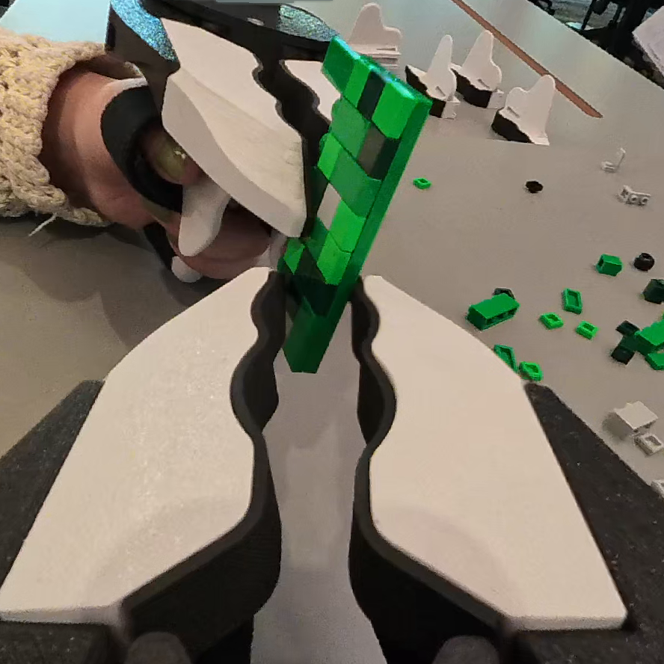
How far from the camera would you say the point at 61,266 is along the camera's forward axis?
0.26 m

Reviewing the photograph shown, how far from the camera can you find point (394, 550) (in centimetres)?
7.0

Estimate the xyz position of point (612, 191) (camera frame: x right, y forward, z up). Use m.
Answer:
(0.194, 0.422, 0.097)

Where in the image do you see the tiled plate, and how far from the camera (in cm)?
(365, 167), 11.7 cm

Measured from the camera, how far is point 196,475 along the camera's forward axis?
0.08 m

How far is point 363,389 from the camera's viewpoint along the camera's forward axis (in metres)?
0.10

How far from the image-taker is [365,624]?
0.552ft

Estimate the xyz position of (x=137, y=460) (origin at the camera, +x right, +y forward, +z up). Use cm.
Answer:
(-2.6, 8.0, -1.7)

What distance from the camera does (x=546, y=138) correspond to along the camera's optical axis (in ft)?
1.67

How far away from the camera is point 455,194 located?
0.38 metres

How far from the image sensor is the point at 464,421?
0.289 ft
